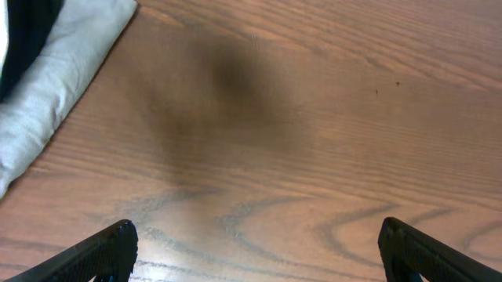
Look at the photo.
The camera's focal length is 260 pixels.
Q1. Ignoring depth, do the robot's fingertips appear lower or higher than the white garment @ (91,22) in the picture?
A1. lower

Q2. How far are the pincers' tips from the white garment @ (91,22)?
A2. ~26.6 cm

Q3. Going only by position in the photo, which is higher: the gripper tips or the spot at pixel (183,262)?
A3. the gripper tips

